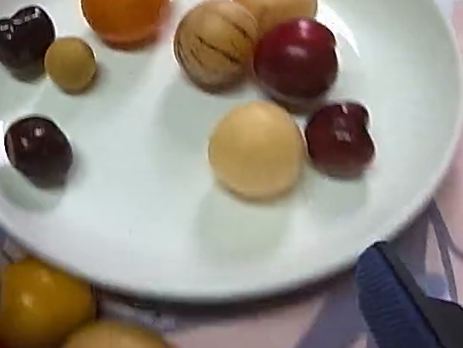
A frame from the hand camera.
- What's smaller in real life, the white oval plate seen at [144, 222] or the pale yellow fruit seen at [258, 141]?
(a) the white oval plate (b) the pale yellow fruit
- (b) the pale yellow fruit
- Toward which side of the frame must the white oval plate seen at [144, 222] be moved to get to the yellow tomato seen at [44, 303]? Pick left or right.
(a) left (b) right
- (a) left
- in the image, relative to the white oval plate seen at [144, 222], is the pale yellow fruit seen at [258, 141] left or right?
(a) right (b) left
- (a) right
- Compared to the pale yellow fruit seen at [258, 141], which way vertically is the white oval plate seen at [144, 222] in the image, down or up?
(a) down (b) up
- (a) down
- Which way does the pale yellow fruit seen at [258, 141] have to go in the picture to reach the yellow tomato seen at [44, 303]? Up or down?
(a) down (b) up
- (a) down
